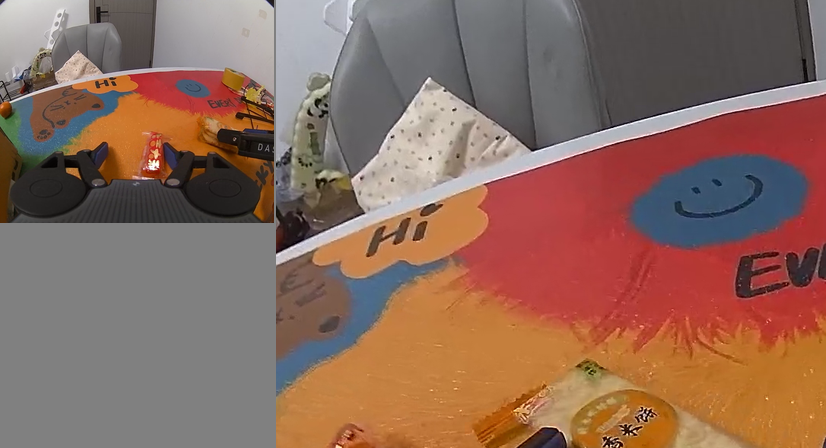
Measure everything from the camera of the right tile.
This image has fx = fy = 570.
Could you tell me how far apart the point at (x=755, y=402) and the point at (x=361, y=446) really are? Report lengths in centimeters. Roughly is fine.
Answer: 13 centimeters
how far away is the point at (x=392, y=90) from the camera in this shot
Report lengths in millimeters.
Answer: 941 millimeters
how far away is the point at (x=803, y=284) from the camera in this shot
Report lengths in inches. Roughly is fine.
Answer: 8 inches
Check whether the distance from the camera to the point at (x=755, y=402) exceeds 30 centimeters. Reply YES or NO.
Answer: NO
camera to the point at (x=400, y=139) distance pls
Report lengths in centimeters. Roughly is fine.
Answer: 91 centimeters
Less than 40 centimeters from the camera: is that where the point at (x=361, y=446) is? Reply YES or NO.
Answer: YES
